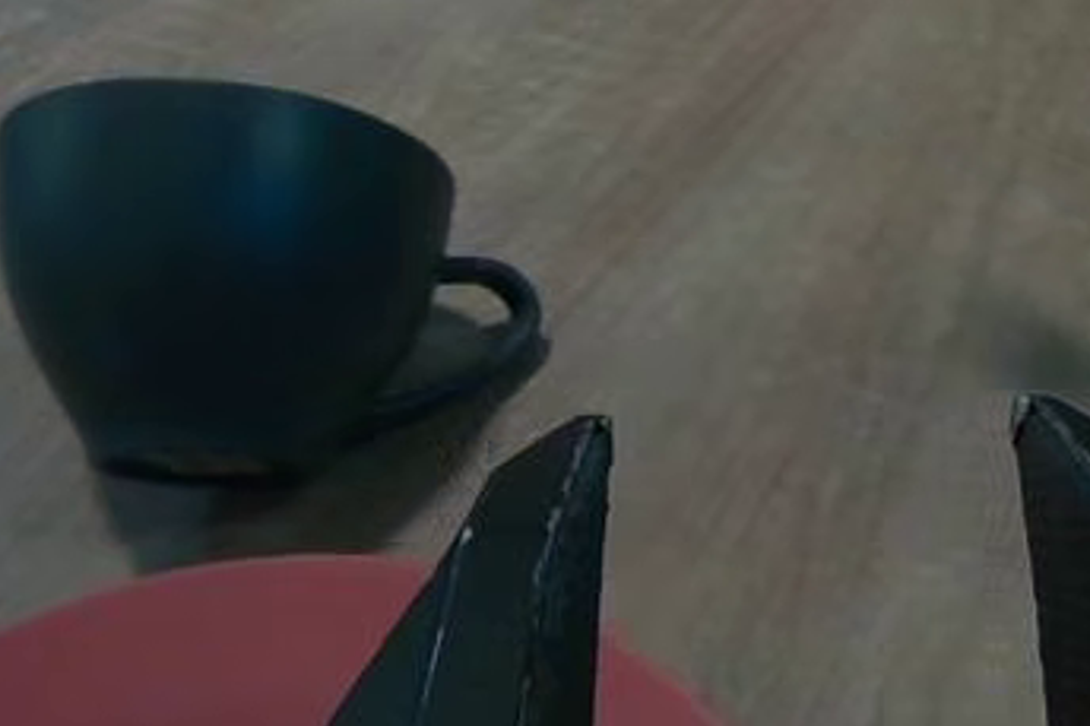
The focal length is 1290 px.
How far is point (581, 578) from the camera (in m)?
0.091
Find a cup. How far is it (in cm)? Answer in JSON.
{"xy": [223, 248], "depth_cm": 23.3}
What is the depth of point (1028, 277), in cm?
31.5
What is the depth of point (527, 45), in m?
0.401
